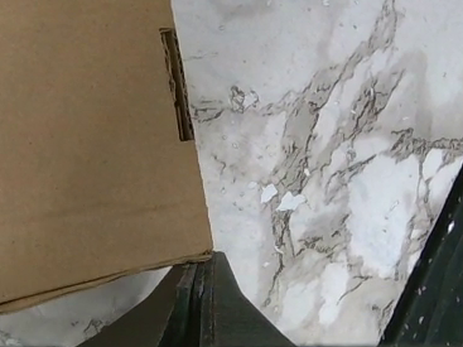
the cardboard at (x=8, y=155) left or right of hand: Left.
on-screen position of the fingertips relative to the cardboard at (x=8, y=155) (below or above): Below.
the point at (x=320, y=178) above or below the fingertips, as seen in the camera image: Above.
